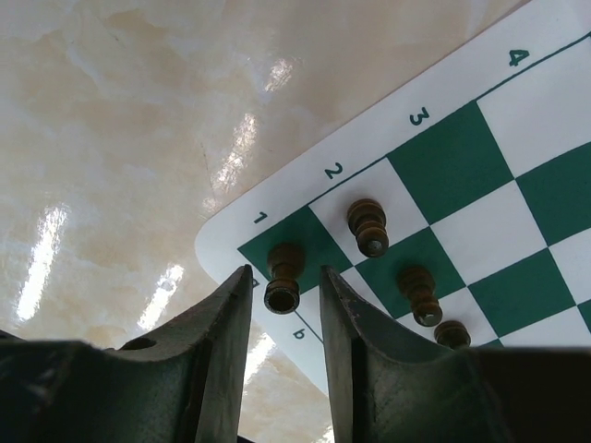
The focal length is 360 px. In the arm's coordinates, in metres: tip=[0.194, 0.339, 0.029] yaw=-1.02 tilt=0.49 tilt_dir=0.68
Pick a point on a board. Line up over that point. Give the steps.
Board: at (473, 156)
Going straight down, the gripper lands at: (286, 273)
Offset right in the picture ≈ 0.071 m
Offset up in the picture ≈ 0.048 m
Picture right, in the arm's axes = (cos(yaw), sin(yaw)) = (cos(-1.02), sin(-1.02)) = (0.523, -0.852)
Picture up, in the arm's axes = (-sin(yaw), cos(yaw)) = (0.852, 0.523)
Move = offset right · picture right + offset up · picture up = 0.071 · (0.523, -0.852) + 0.048 · (0.852, 0.523) = (0.078, -0.035) m
Target = tip + move = (0.194, 0.339) + (0.078, -0.035) = (0.272, 0.304) m
Length of the move = √(0.078² + (-0.035)²) = 0.085 m
Already lined up (within 0.02 m)? 0.085 ≥ 0.02, so no
